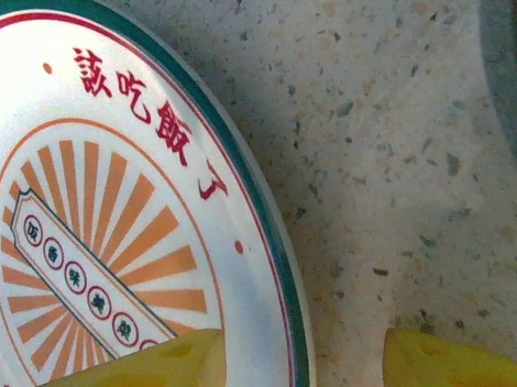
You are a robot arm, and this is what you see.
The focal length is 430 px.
### how far is the sunburst plate seen at (88, 209) off the gripper centerline, left or right? Give it in centimeters.
6.7 centimetres to the left

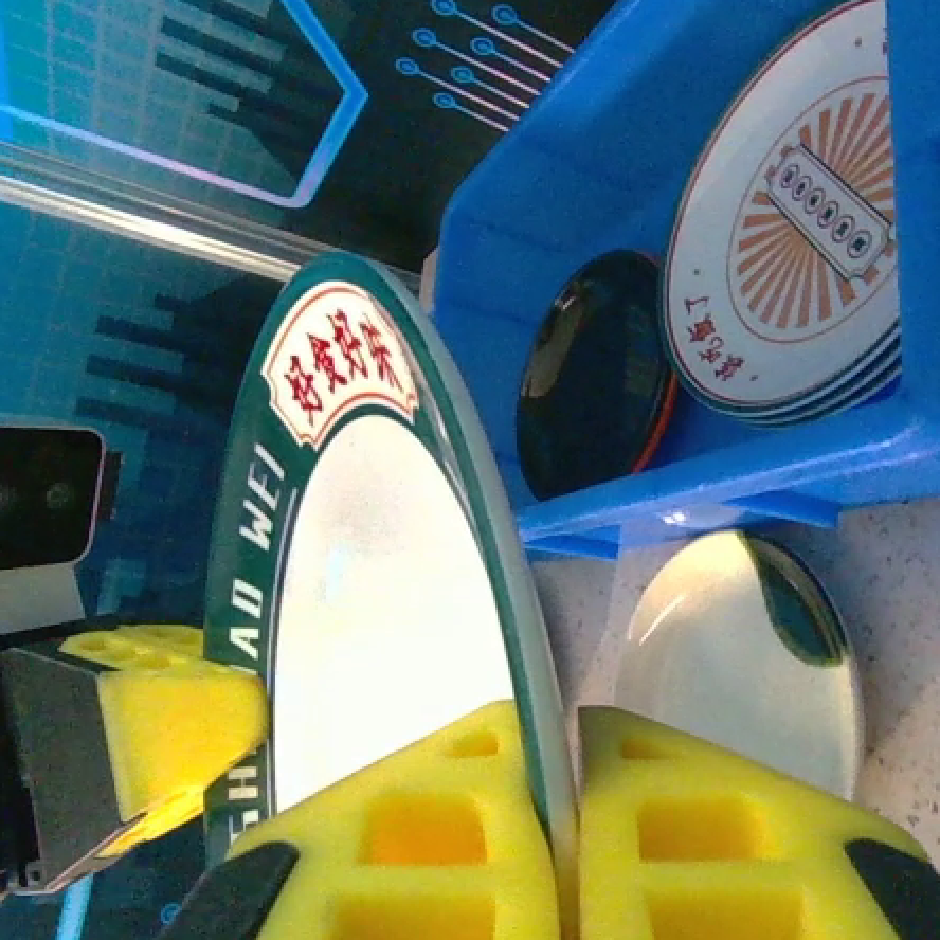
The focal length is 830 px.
### how far is the sunburst plate seen at (799, 212) off the gripper centerline, left or right? Give it in centimeters.
10.2 centimetres to the right

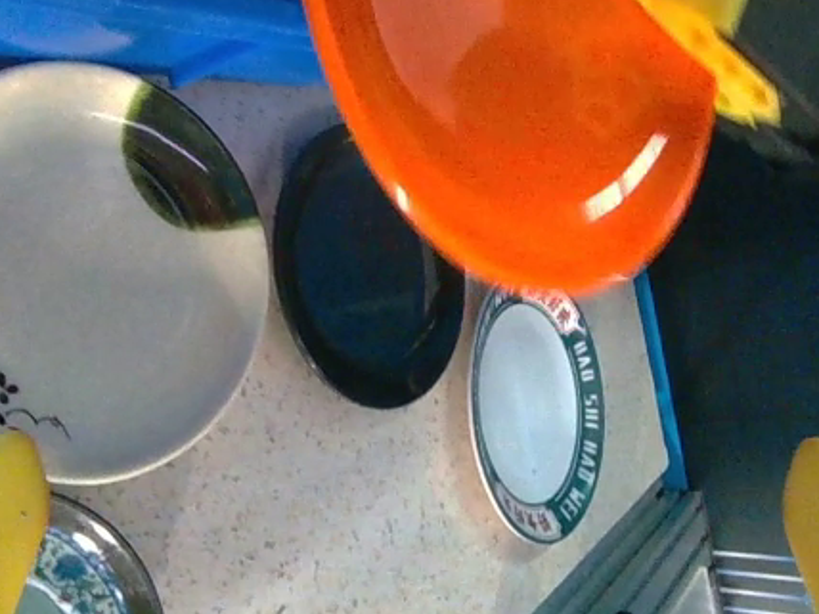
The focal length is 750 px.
### how far is the orange plate seen at (488, 14) off the gripper centerline, left or right? Give it in centimeters.
1.8 centimetres to the right

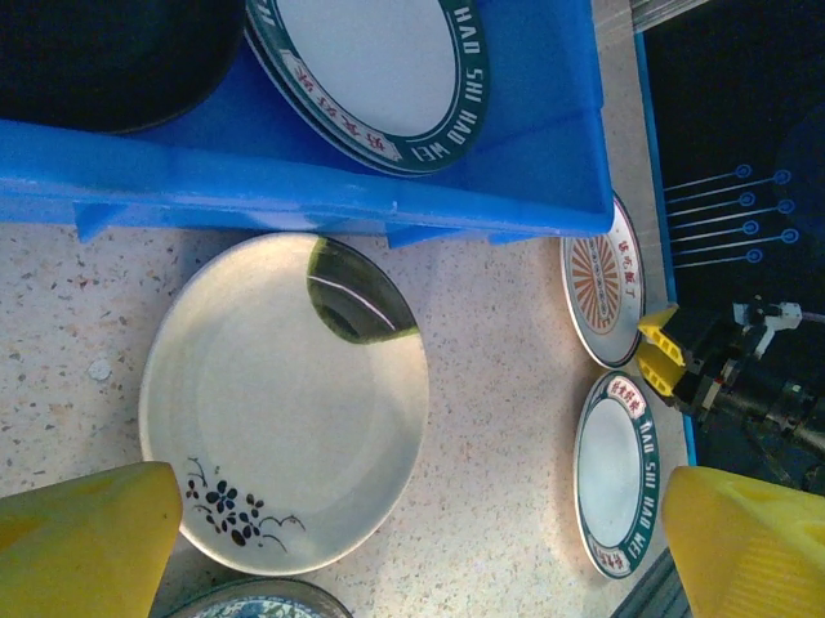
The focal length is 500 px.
### how far is the cream plate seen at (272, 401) off the gripper centerline, left or right? Give it in centimeters.
6.8 centimetres to the left

